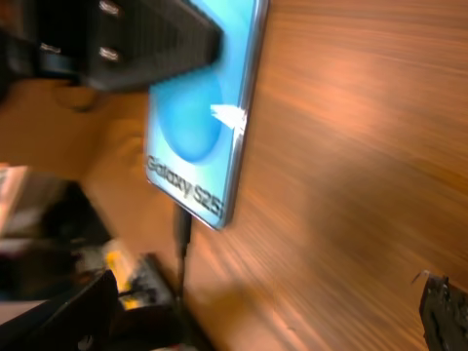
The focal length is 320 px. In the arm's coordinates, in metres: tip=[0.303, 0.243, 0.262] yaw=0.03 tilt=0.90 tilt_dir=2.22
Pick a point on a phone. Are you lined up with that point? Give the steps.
Phone: pixel (198, 120)
Spot straight below the gripper: (433, 270)
Offset right in the picture ≈ -0.047 m
Offset up in the picture ≈ 0.070 m
Picture right, in the arm's axes = (cos(yaw), sin(yaw)) = (cos(0.03), sin(0.03)) = (1.000, 0.030)
Picture up, in the arm's axes = (-sin(yaw), cos(yaw)) = (-0.030, 1.000)
Move = offset right × picture right + offset up × picture up = -0.047 × (1.000, 0.030) + 0.070 × (-0.030, 1.000) = (-0.049, 0.069) m
New position = tip + move = (0.303, 0.243) + (-0.049, 0.069) = (0.254, 0.312) m
Distance to move = √((-0.049)² + 0.069²) = 0.085 m
Lined up (within 0.02 m)? 0.085 ≥ 0.02, so no
